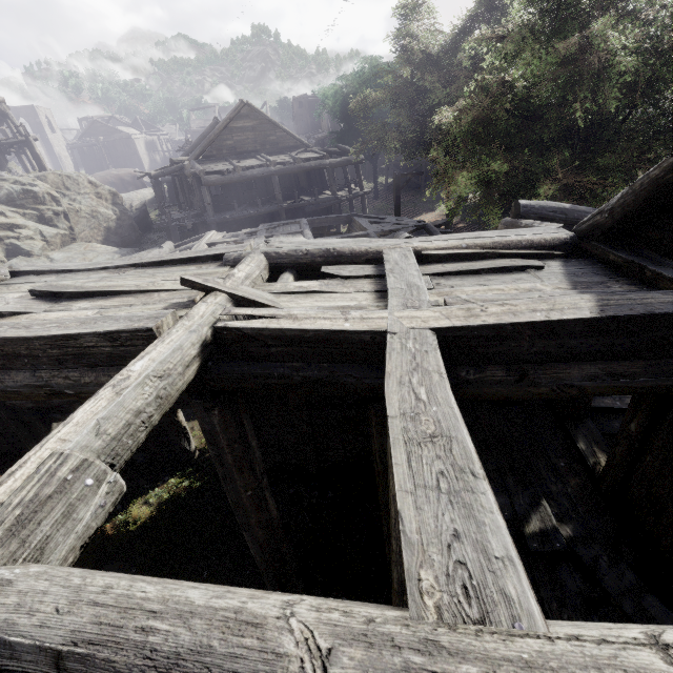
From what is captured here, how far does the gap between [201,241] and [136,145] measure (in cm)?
5688

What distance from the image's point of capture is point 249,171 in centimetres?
2120

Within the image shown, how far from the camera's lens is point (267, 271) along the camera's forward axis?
4.80 metres

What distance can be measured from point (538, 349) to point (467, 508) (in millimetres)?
1898

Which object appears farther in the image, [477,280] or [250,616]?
[477,280]

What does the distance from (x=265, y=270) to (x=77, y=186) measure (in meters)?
25.8

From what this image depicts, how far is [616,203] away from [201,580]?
850 centimetres

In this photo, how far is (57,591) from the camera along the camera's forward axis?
1.19 m

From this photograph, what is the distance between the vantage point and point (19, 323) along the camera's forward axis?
3.55 m

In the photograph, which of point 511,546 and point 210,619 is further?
point 511,546

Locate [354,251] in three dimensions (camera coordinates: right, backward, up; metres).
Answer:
(0.26, -4.69, 1.18)

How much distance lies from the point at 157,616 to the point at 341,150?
29.2 metres

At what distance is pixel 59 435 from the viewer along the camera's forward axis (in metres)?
1.88

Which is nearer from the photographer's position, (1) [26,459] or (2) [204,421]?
(1) [26,459]

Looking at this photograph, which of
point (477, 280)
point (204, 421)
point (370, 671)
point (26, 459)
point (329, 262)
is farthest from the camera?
point (329, 262)

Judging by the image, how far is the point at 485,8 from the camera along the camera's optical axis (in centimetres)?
1712

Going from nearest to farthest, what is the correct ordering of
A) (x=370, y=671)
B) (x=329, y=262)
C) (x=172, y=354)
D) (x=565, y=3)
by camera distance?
1. (x=370, y=671)
2. (x=172, y=354)
3. (x=329, y=262)
4. (x=565, y=3)

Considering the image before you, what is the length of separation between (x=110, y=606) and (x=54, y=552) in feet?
1.99

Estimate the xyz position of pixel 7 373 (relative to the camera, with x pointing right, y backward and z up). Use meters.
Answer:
(-3.45, -3.54, -0.39)

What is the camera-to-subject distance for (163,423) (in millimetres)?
7734

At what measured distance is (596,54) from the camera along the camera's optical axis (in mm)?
7395

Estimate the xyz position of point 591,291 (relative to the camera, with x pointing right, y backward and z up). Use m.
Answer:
(2.38, -3.14, 0.42)

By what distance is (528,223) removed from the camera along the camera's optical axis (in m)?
5.80
